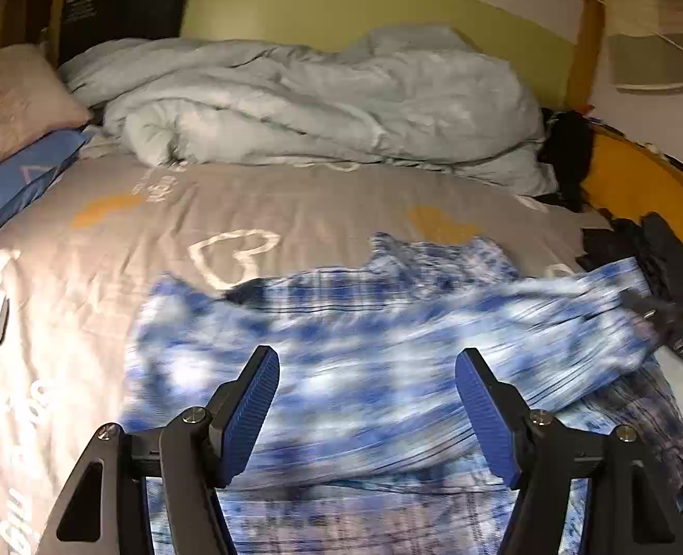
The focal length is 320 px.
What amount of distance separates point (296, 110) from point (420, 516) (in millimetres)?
646

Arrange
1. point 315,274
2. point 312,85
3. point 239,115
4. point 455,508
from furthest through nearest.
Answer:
point 312,85 → point 239,115 → point 315,274 → point 455,508

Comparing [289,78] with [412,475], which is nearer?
[412,475]

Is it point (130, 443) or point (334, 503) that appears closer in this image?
point (130, 443)

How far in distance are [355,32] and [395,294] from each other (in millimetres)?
882

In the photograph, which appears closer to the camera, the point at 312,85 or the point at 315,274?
the point at 315,274

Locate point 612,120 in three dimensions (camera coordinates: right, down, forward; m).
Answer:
(1.032, -0.603, 0.786)

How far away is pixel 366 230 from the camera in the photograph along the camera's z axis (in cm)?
46.0

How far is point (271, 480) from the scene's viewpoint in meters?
0.161

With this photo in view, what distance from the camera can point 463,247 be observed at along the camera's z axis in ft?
1.454

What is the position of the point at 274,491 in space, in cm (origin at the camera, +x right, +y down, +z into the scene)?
(-4.3, 13.1, 16.2)

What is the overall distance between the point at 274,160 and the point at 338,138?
137 millimetres

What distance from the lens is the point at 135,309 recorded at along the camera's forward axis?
28.2 centimetres

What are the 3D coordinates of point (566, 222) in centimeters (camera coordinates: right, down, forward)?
(50.6, -12.3, 58.6)

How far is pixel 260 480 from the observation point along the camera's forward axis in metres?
0.160

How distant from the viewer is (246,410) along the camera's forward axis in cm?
8.4

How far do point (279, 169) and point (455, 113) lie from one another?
397 mm

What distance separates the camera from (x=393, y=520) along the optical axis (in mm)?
154

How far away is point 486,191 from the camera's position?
0.650m

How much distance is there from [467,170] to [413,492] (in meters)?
0.695

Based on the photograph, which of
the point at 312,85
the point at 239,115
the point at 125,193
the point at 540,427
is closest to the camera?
the point at 540,427

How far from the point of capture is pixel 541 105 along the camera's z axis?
37.20 inches

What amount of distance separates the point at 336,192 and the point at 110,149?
0.600 metres
